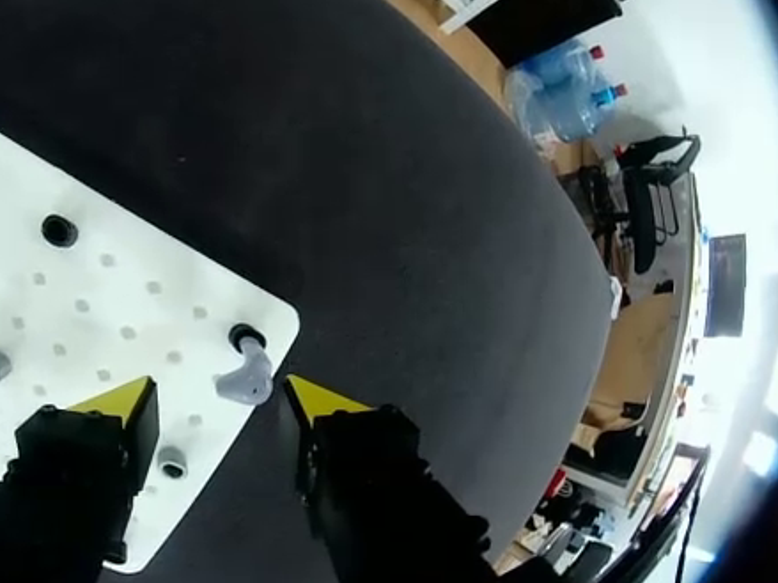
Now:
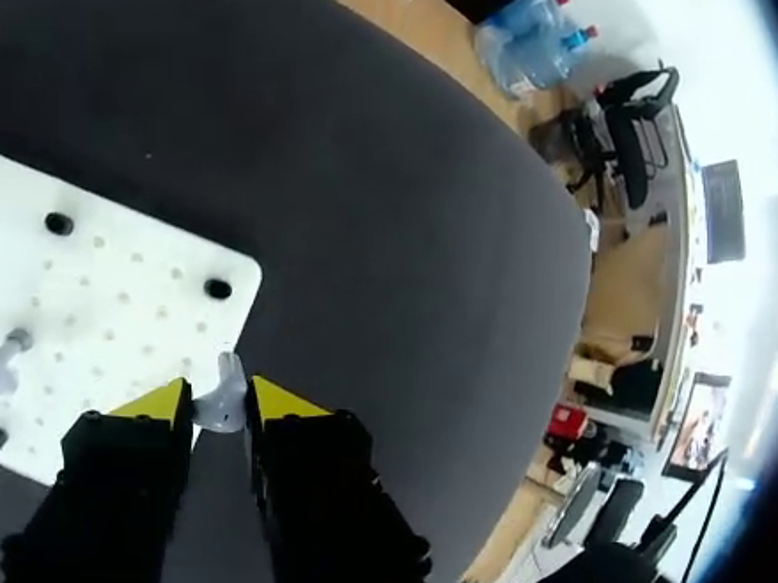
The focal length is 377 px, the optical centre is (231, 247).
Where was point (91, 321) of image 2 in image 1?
[84, 355]
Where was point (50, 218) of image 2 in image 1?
[50, 222]
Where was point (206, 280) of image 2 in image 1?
[233, 326]
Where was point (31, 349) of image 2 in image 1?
[7, 378]
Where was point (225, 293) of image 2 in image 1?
[255, 344]
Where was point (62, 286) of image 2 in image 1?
[55, 307]
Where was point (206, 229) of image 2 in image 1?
[240, 262]
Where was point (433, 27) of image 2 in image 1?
[466, 66]
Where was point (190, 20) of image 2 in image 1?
[250, 10]
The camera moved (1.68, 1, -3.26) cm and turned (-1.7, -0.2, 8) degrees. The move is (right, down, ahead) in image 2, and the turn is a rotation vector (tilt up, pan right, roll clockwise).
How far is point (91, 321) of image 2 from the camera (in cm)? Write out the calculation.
Match in image 1: (84, 355)
Lens distortion: too large to triangulate
Estimated depth: about 16.6 cm
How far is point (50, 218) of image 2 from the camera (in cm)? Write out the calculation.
Match in image 1: (50, 222)
Lens distortion: too large to triangulate
Estimated depth: about 15.3 cm
